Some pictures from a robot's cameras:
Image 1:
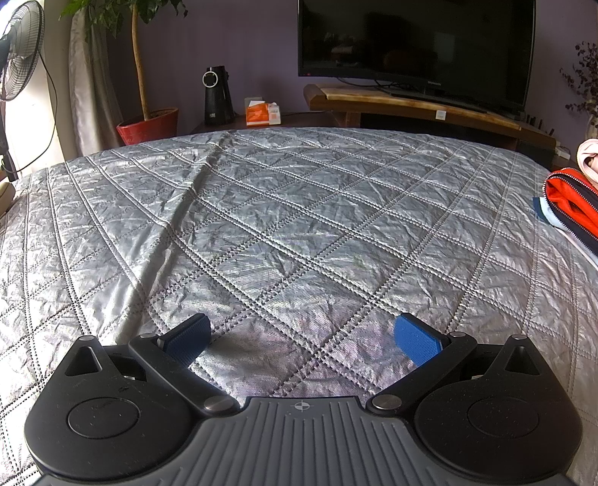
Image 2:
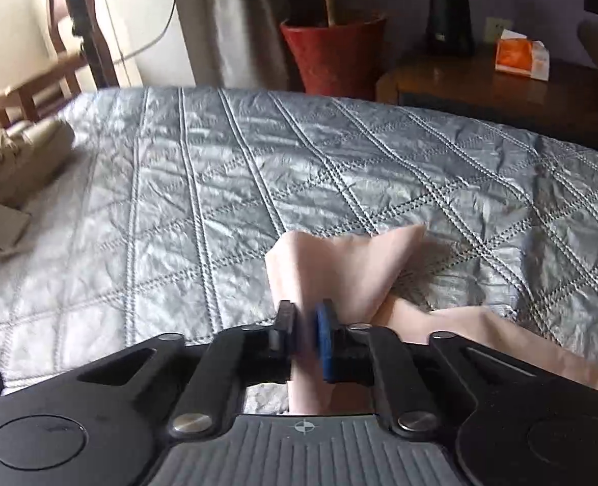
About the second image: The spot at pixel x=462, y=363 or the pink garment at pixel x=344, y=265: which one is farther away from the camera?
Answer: the pink garment at pixel x=344, y=265
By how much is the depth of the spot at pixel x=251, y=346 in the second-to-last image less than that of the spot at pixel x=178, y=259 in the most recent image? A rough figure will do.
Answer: 9 cm
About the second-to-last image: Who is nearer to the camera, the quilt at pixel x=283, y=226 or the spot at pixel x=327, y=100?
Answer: the quilt at pixel x=283, y=226
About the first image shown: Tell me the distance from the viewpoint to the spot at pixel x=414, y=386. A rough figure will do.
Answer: roughly 6 cm
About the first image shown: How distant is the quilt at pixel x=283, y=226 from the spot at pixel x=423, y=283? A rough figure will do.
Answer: roughly 12 cm
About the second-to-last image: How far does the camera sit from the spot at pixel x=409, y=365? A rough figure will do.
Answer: roughly 13 cm
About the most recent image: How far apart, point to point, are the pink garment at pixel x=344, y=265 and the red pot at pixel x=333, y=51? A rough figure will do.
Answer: roughly 74 cm
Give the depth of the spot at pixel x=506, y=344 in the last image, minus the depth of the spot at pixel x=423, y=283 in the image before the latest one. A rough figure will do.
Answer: -4 cm
